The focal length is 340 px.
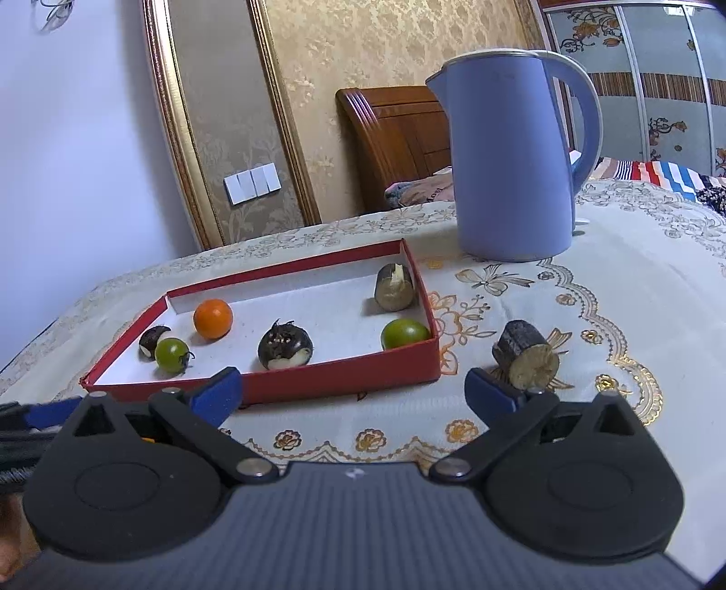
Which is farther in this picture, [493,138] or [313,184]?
[313,184]

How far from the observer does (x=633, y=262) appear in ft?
0.863

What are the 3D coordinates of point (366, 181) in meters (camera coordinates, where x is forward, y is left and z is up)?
(1.221, -0.045, 0.401)

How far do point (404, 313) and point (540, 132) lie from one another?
234mm

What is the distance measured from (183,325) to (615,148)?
353.1cm

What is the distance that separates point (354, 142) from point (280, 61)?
0.425m

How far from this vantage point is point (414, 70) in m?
1.305

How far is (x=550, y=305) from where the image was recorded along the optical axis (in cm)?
24.7

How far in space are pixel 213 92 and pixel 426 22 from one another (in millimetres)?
1174

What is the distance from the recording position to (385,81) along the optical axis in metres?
1.229

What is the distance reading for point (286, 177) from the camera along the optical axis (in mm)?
1045

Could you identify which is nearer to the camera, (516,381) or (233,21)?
(516,381)

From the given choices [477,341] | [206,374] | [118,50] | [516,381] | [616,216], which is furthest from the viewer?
[118,50]

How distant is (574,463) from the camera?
50 mm

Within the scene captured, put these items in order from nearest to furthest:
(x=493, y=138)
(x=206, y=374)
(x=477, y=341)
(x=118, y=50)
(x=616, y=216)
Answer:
(x=477, y=341) → (x=206, y=374) → (x=493, y=138) → (x=616, y=216) → (x=118, y=50)

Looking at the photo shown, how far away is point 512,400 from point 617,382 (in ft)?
0.454

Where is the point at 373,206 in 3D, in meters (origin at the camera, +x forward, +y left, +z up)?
(1.238, -0.069, 0.307)

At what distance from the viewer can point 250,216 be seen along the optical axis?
100.1 cm

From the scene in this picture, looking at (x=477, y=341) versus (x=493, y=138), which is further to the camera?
(x=493, y=138)

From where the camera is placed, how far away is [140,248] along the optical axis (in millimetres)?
888

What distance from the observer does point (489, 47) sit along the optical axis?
1.586 metres

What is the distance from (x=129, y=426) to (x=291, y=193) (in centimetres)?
107.5

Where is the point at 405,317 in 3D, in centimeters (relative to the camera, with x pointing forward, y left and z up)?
(28.3, -4.3, -2.4)
